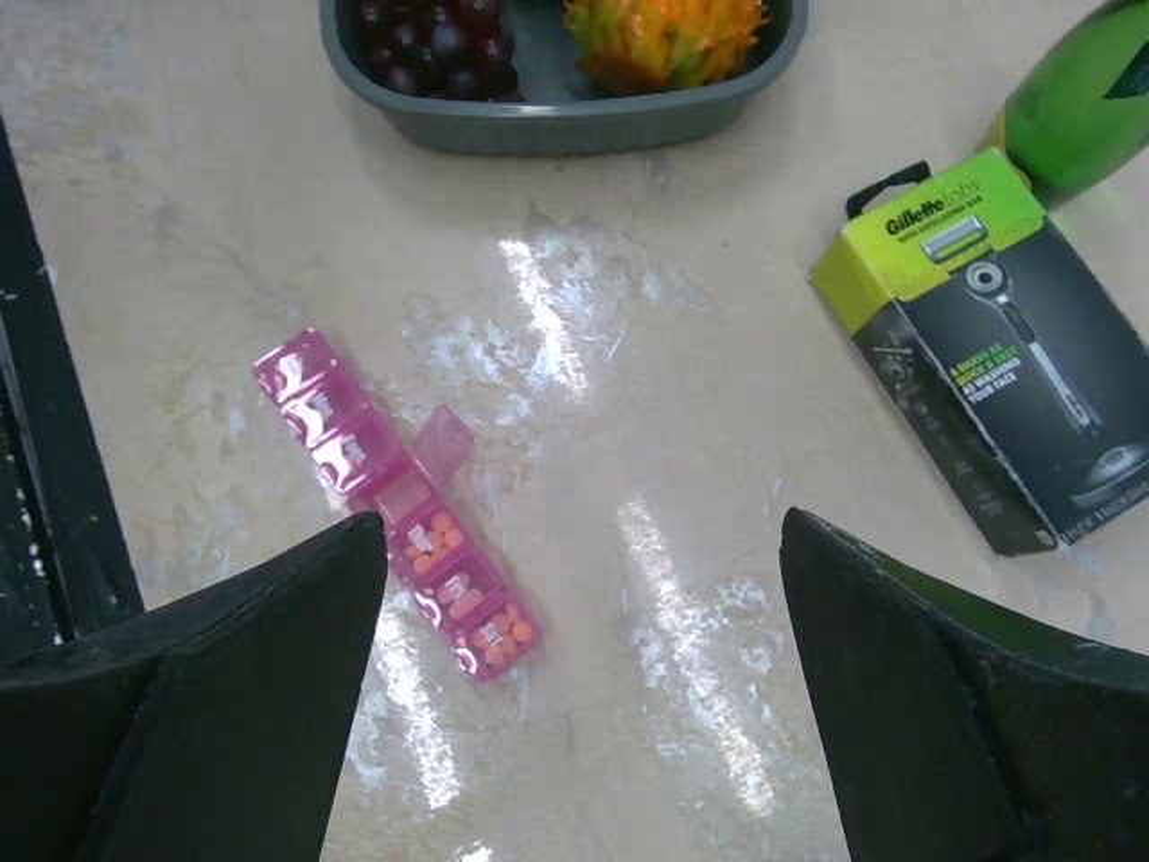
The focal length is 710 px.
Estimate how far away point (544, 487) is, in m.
0.370
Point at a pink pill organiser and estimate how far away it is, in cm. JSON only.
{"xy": [388, 476], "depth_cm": 35.3}
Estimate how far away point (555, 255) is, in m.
0.399
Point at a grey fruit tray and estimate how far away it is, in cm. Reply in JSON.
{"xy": [568, 117], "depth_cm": 35.0}
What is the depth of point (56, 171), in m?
0.409
